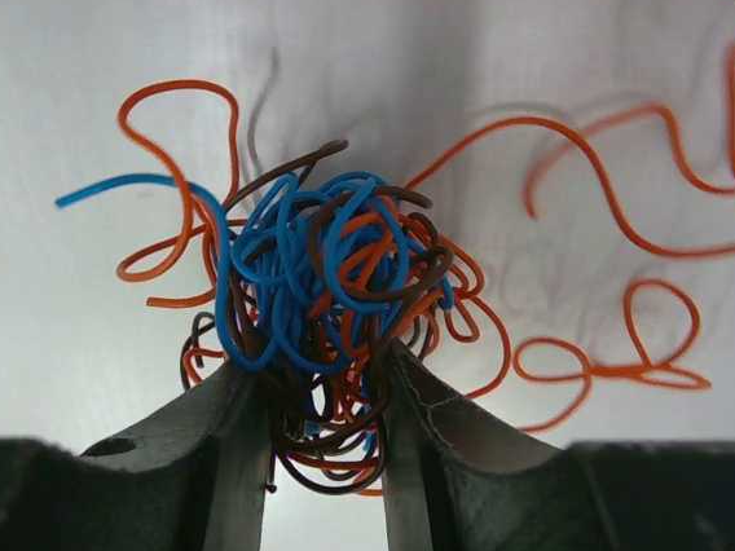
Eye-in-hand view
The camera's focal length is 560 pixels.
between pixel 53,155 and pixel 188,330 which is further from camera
pixel 188,330

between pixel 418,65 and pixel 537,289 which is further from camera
pixel 537,289

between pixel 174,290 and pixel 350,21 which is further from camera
pixel 174,290

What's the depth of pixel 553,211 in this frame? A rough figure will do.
15 cm

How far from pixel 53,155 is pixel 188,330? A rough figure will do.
7 cm

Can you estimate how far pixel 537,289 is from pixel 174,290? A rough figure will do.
11 cm

